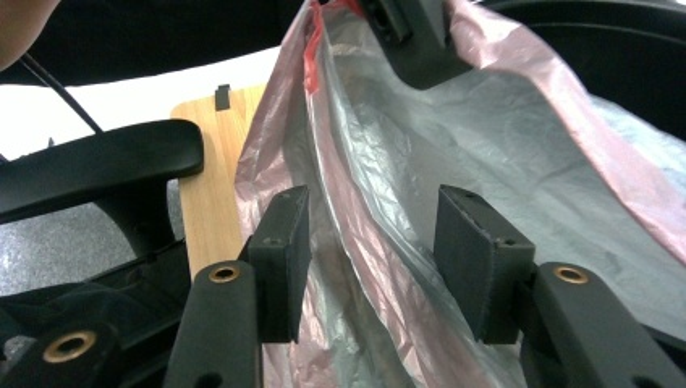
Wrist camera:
1. How far away from the viewer does the spot at pixel x=482, y=283 sit? (Unit: cm) Digits only.
7.9
2. Which has more distance from the camera: the spot at pixel x=225, y=41 or the spot at pixel x=492, y=240?
spot at pixel x=225, y=41
3. I'd like the distance from the camera to the spot at pixel x=112, y=55. (Unit: cm) Digits only.
108.5
4. Of the two, the spot at pixel x=44, y=143 and the spot at pixel x=450, y=253, which one is farther back?
spot at pixel x=44, y=143
5. distance camera the spot at pixel x=60, y=223
(Unit: cm) Digits only.
111.5
6. Between the spot at pixel x=482, y=283 and the spot at pixel x=225, y=41, what's the distance? (Unit: cm) Digits only.
125.4
7. how far is the spot at pixel x=112, y=55 from the spot at pixel x=60, y=223 in real life
(Unit: cm) Digits only.
56.0
